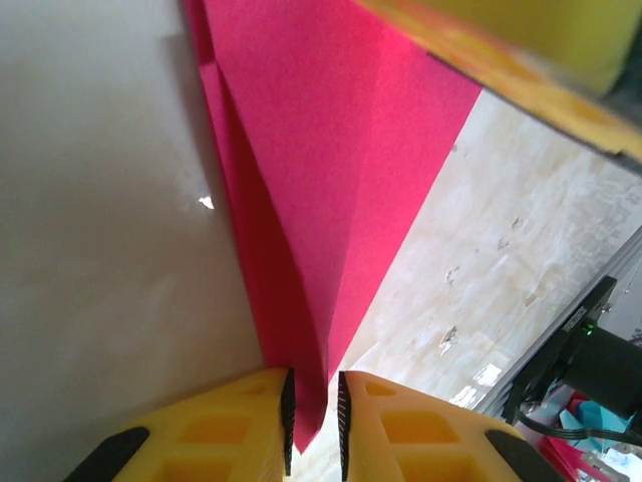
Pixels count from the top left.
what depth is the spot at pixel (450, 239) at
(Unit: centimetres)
12.8 cm.
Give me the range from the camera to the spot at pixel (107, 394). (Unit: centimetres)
6.7 cm.
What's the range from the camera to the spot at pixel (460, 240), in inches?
5.3 in.
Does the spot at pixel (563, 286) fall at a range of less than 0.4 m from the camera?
Yes.
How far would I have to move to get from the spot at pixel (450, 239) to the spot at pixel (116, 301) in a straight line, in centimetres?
10.2 cm.
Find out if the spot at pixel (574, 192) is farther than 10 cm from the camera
Yes.
